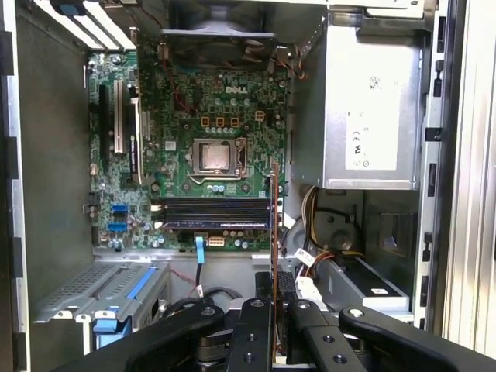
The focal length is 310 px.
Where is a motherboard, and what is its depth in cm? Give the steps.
Pixel: (188, 142)
Edges: (90, 143), (285, 148)
Span in pixels = sqrt((285 - 90)^2 + (148 - 143)^2) = 195 px
Physical span: about 24.4 cm
Distance from the camera = focal length * physical span / span in pixels = 310 * 24.4 / 195 = 38.8 cm
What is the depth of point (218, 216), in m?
0.385
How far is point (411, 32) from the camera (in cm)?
23.7
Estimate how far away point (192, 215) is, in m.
0.385
